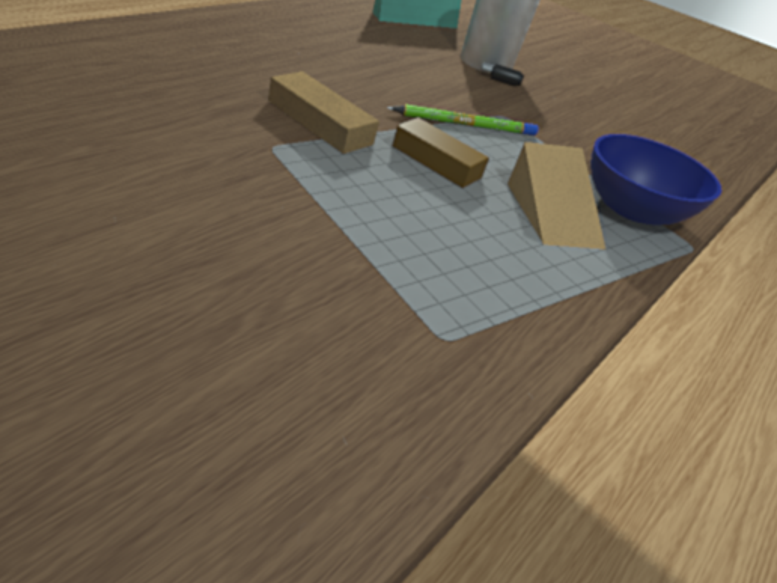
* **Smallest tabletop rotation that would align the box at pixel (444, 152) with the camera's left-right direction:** 39 deg
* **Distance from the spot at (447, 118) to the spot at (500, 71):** 15.0 cm
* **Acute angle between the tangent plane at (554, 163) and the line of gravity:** 64 deg
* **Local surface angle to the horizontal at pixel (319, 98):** 1 deg
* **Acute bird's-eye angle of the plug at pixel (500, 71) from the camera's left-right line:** 18 deg
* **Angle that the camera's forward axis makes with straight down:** 50 deg
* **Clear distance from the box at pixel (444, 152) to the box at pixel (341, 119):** 1.6 cm
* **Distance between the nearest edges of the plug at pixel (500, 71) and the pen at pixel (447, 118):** 10.7 cm
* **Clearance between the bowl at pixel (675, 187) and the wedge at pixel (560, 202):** 0.7 cm
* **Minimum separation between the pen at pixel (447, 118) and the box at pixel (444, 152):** 3.9 cm
